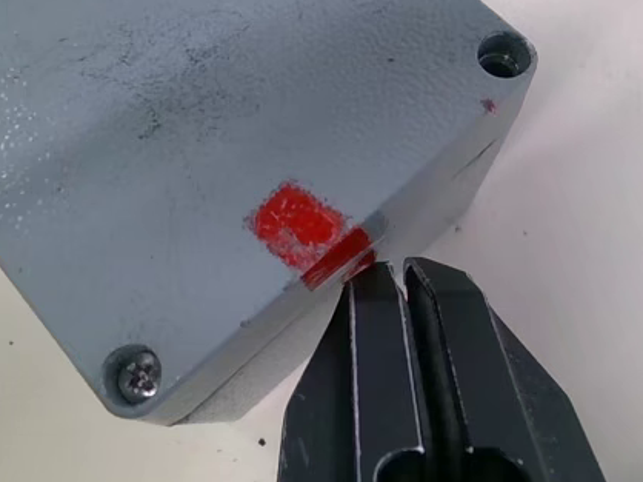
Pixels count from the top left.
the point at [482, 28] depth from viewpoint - 90 millimetres.
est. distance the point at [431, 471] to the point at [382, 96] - 52 millimetres.
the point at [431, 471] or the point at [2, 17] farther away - The point at [2, 17].
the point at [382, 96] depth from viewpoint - 88 millimetres.
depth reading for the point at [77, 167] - 88 millimetres.
